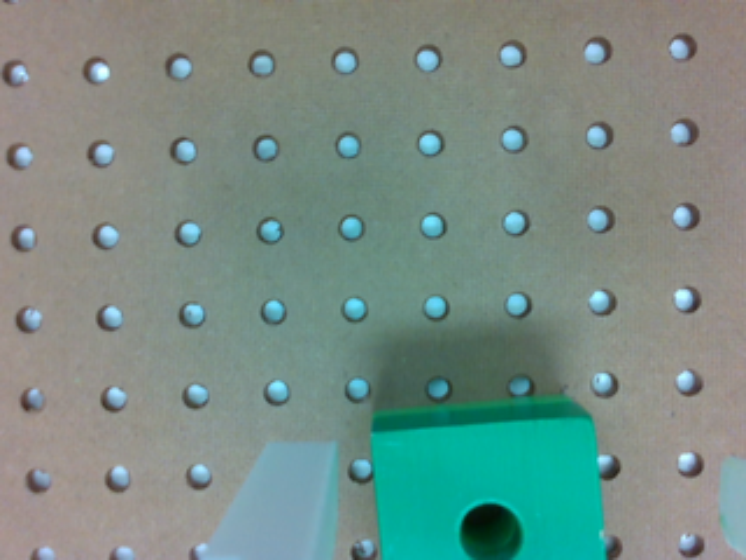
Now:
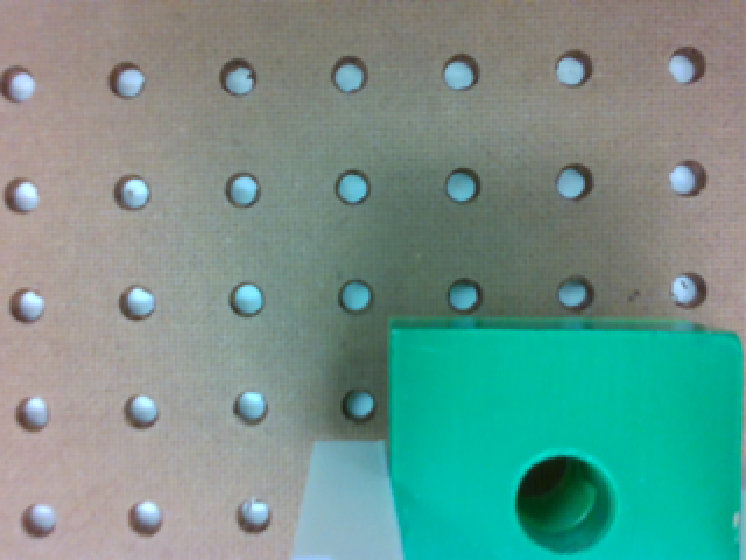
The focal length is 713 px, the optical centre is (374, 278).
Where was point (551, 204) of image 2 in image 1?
[501, 321]
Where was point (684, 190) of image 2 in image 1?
[600, 309]
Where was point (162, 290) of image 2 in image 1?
[214, 386]
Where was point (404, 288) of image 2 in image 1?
[393, 383]
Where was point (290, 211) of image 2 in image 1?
[308, 327]
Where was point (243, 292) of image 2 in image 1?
[274, 386]
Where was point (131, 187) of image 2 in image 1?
[190, 309]
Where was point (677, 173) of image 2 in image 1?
[594, 298]
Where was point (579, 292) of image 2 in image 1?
[524, 385]
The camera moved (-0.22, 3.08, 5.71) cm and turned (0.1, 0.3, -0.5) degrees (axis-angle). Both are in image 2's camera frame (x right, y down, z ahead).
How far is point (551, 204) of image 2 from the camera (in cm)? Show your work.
Same point in image 1: (501, 321)
Lens distortion: small
Corrected for the turn = (501, 321) rotated by (-0.1, -0.3, 0.5) degrees = (497, 323)
Disparity in y = 323 − 204 = 119 px
Pixels from centre = 323 − 278 = 45 px
Depth = (focal length × move down − pixels from centre × move ahead) / disparity = (713 × 3.08 − 45 × 5.71) / 119 = (2196.04 − 256.95) / 119 = 1939.09 / 119 = 16.3 cm
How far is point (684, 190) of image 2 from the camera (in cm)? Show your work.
Same point in image 1: (600, 309)
Lens distortion: small
Corrected for the turn = (600, 309) rotated by (-0.1, -0.3, 0.5) degrees = (596, 312)
Disparity in y = 312 − 190 = 122 px
Pixels from centre = 312 − 278 = 34 px
Depth = (focal length × move down − pixels from centre × move ahead) / disparity = (713 × 3.08 − 34 × 5.71) / 122 = (2196.04 − 194.14) / 122 = 2001.9 / 122 = 16.4 cm
